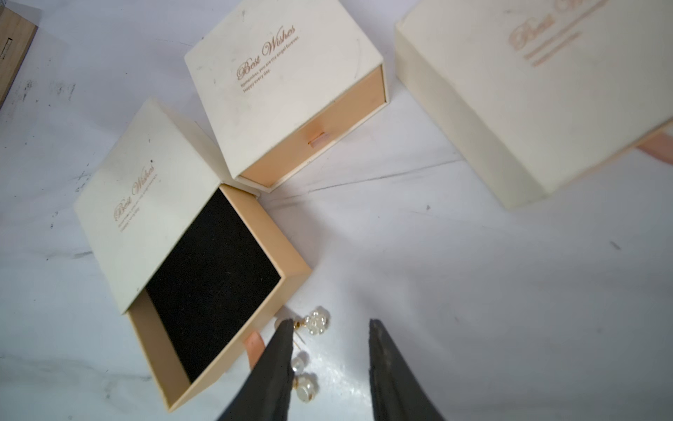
To put the black foam at pixel [211, 273] at the image centre by turning the camera, should the camera turn right or left?

Left.

If you flipped this picture across its horizontal axis, on which side of the black foam at pixel [211, 273] would the earrings at pixel [316, 322] be: right or left?

Right.

Suppose someone at the camera is told the sleeve at pixel [145, 204] is rightward of the earrings at pixel [316, 322]. Were they told the truth?

No.

In image coordinates where y increases downward, which object has the smaller y value: the earrings at pixel [316, 322] or the sleeve at pixel [145, 204]?

The sleeve.

